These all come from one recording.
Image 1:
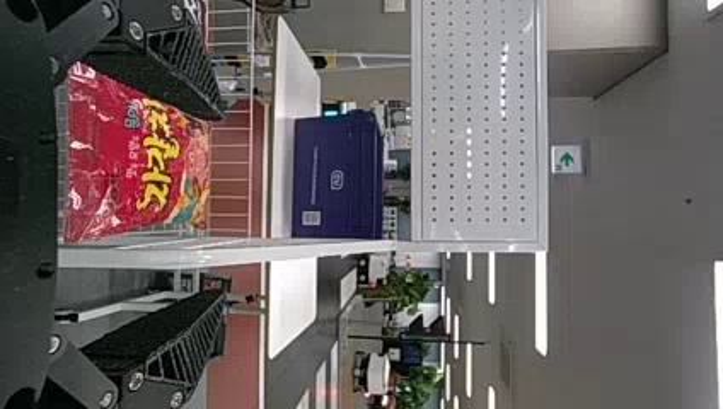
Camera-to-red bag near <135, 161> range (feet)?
Close to 1.2 ft.
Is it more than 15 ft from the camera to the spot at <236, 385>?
No
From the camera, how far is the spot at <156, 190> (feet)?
Looks like 1.3 ft.
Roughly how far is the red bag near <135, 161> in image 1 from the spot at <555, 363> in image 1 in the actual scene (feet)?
It's about 13.5 ft.
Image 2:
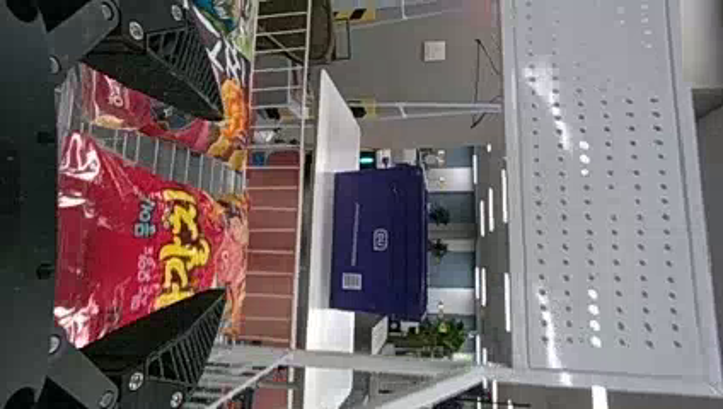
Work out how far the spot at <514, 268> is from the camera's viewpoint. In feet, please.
1.3 ft.
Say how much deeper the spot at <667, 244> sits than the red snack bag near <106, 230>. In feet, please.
It's 0.5 ft deeper.
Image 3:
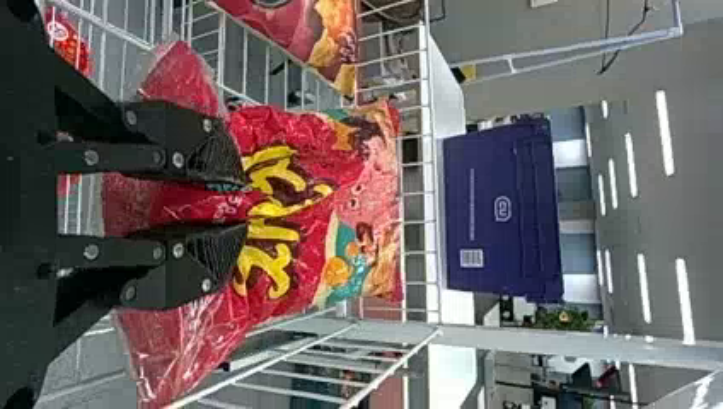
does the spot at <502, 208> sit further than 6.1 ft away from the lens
No
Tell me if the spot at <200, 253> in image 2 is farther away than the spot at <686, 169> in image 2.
No
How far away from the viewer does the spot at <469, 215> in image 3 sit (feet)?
3.8 ft from the camera.
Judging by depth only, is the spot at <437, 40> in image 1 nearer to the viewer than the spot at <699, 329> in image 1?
Yes
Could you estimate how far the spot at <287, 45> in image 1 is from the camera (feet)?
About 4.6 ft from the camera.
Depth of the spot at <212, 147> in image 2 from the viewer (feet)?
That's 1.3 ft.
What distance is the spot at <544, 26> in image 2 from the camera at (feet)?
Its depth is about 1.4 ft.
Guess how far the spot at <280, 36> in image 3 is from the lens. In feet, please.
0.9 ft, roughly.
